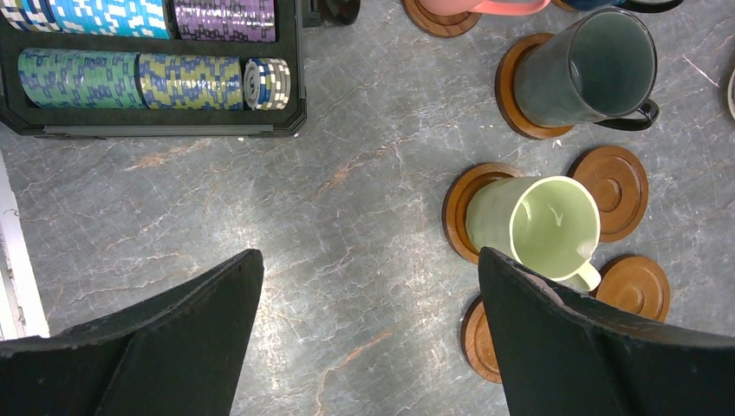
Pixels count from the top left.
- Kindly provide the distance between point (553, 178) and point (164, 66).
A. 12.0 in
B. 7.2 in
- A
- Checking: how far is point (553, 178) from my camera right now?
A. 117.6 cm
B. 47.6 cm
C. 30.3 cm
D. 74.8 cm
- C
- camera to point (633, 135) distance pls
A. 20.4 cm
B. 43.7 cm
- B
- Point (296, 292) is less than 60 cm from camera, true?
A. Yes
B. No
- A
